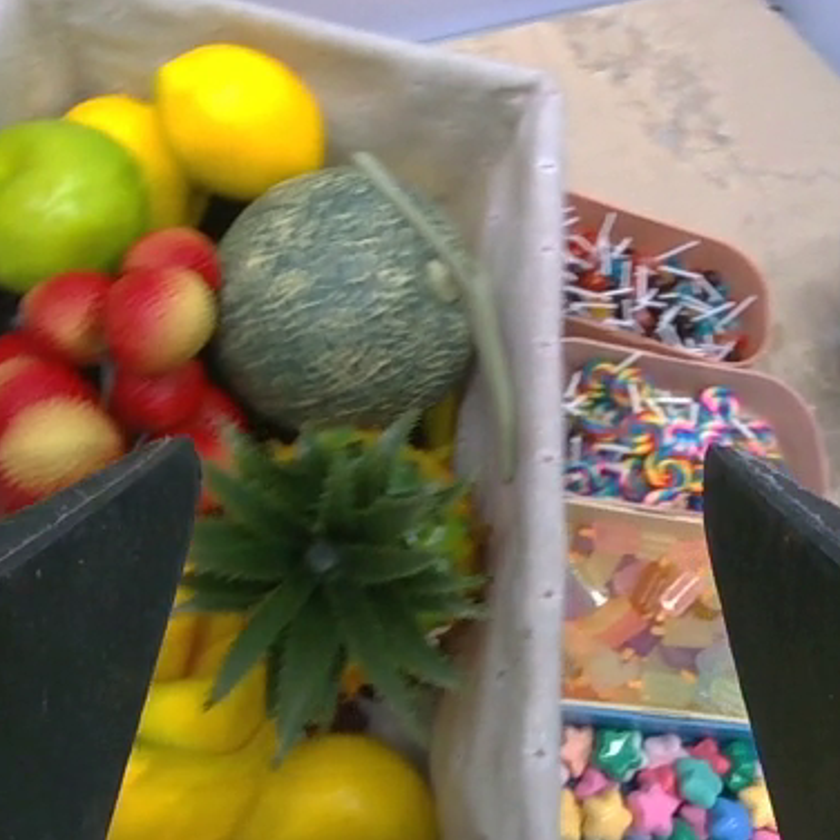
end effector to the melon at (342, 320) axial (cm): 14.3
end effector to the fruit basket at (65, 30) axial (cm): 27.9
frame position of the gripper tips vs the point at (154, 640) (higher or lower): higher
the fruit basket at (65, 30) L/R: left
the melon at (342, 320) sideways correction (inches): left by 2.0
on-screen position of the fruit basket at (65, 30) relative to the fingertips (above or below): above
